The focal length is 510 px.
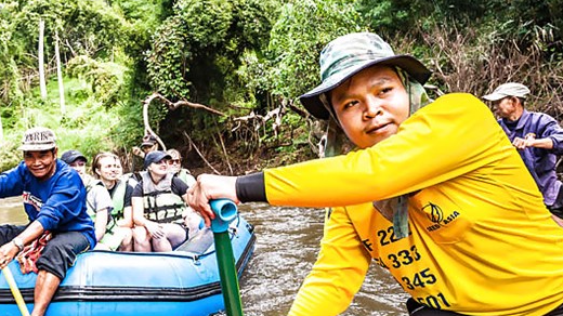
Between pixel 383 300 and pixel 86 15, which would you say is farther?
pixel 86 15

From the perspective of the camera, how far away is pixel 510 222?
4.98ft

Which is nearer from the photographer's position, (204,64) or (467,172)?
(467,172)

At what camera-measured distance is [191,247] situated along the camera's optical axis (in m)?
4.58

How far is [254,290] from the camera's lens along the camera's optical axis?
16.3 ft

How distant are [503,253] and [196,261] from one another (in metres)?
3.08

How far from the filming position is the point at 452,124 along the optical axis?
4.76ft

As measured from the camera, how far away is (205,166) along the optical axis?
1419 cm

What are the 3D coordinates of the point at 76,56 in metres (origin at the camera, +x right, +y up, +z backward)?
(-9.79, 4.84, -22.70)

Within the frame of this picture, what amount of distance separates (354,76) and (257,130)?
11.2 metres

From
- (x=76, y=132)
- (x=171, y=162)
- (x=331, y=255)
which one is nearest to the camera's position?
(x=331, y=255)

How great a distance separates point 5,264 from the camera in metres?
3.28

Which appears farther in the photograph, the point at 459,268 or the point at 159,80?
the point at 159,80

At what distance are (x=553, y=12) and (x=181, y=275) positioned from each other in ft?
31.5

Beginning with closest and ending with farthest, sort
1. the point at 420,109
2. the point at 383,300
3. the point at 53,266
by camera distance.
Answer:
the point at 420,109
the point at 53,266
the point at 383,300

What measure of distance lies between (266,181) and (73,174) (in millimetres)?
2803

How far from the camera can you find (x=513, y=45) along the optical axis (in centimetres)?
1061

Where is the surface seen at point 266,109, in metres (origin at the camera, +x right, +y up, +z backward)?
(-0.46, 1.31, -13.87)

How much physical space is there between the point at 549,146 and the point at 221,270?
3795 millimetres

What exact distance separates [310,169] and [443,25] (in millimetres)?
10894

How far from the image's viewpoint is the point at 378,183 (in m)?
1.37

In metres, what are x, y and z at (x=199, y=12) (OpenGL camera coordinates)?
(-2.12, 3.75, -12.74)

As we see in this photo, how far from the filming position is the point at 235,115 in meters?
14.0
